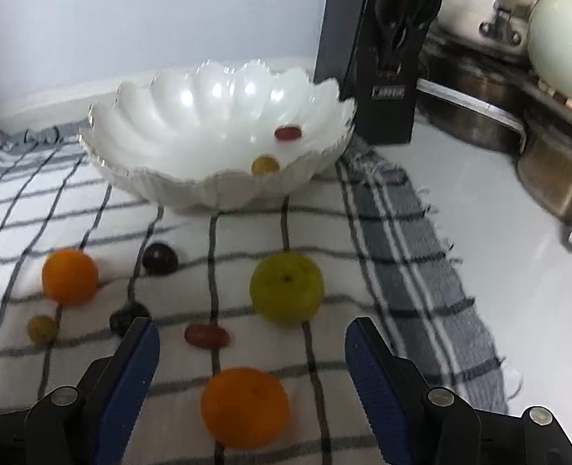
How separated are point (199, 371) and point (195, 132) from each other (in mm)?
308

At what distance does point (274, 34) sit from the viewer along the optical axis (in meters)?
0.490

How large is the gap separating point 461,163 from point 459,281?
0.691ft

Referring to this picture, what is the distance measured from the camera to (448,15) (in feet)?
1.277

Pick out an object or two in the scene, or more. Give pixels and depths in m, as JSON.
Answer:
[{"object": "orange", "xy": [245, 407], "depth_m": 0.168}]

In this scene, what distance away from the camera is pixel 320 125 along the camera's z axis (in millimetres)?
395

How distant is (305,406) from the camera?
20.0 cm

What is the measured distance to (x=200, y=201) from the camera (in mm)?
288

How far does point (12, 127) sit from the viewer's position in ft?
1.466

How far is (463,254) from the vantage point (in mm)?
299

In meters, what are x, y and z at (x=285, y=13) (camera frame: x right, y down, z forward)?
(0.005, -0.317, 0.471)

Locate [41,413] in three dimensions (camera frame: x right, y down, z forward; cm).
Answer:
(-5.3, 4.1, 6.2)

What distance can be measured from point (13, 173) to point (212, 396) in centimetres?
41.1

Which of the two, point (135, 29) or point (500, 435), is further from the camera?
point (135, 29)

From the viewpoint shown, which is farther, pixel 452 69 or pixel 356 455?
pixel 452 69

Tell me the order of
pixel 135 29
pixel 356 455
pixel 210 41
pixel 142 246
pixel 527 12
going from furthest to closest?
pixel 210 41
pixel 135 29
pixel 527 12
pixel 142 246
pixel 356 455

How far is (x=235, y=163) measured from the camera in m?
0.383

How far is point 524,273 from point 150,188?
329 mm
